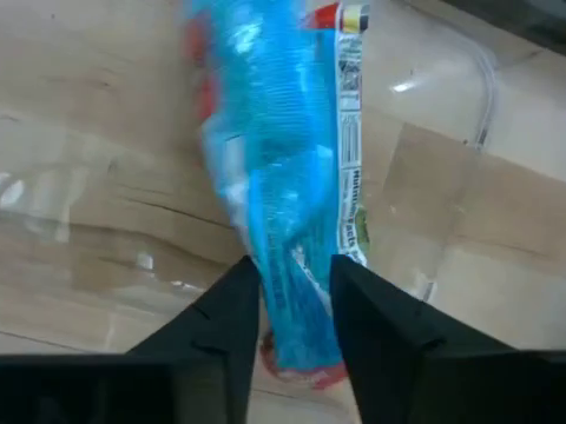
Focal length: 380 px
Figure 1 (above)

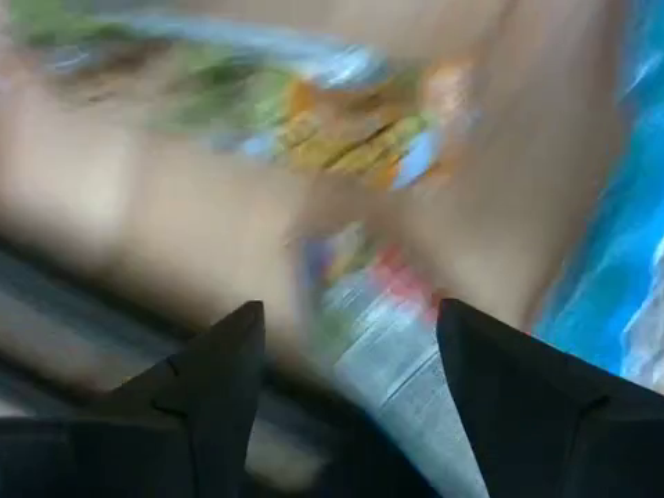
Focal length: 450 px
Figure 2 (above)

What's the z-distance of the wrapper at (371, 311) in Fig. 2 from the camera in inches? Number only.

5.3

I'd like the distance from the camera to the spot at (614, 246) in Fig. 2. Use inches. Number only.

4.4

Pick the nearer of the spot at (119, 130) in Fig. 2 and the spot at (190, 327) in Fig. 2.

spot at (119, 130) in Fig. 2

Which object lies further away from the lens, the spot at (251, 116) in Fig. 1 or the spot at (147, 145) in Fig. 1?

spot at (147, 145) in Fig. 1

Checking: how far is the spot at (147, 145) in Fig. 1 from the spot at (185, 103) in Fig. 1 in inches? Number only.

0.9

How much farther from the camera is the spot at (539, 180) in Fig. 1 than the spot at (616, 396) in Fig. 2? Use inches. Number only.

4.7

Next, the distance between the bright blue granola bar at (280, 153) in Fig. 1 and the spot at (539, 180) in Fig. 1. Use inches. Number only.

5.7

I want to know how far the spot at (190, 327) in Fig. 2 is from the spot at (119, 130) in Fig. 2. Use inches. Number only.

2.5

